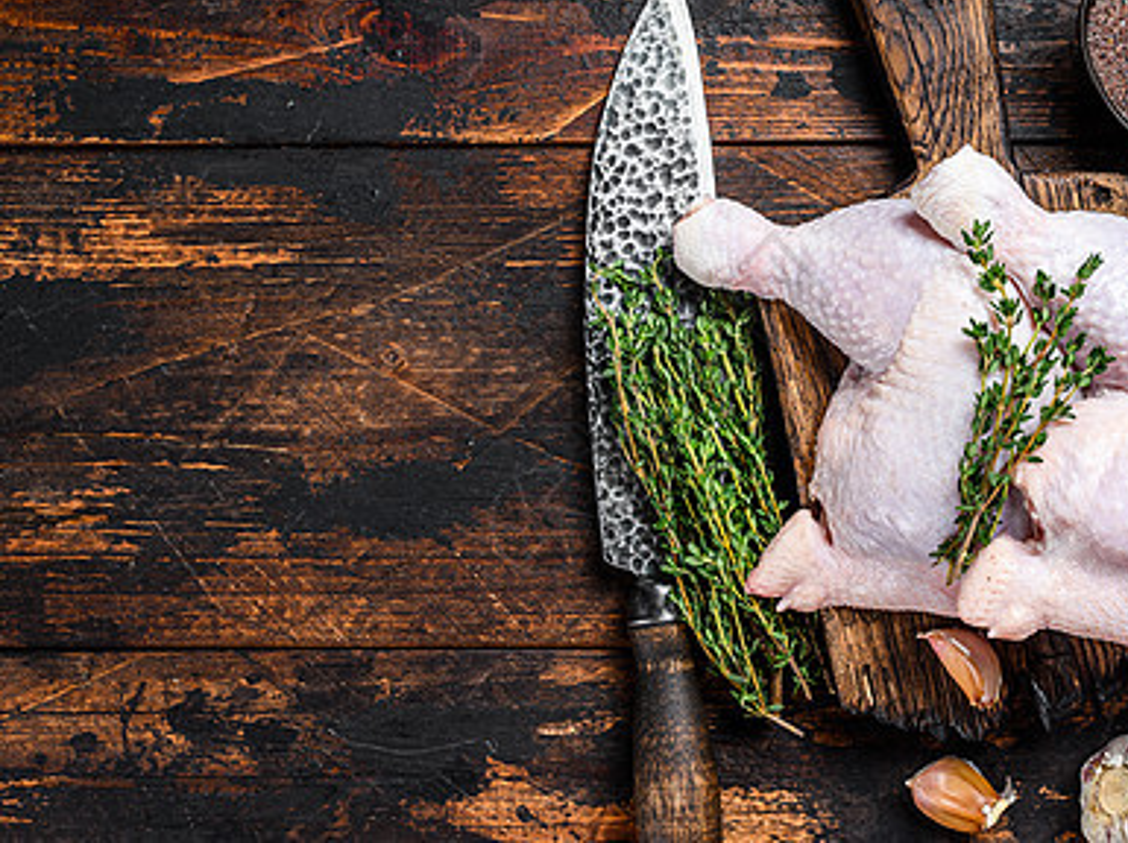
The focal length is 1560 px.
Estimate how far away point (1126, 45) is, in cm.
57.6
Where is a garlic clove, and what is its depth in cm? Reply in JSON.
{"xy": [959, 797], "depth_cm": 58.8}
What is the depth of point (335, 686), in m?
0.613
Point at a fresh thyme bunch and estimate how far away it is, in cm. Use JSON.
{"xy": [704, 472], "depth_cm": 55.4}
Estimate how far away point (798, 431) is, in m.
0.576
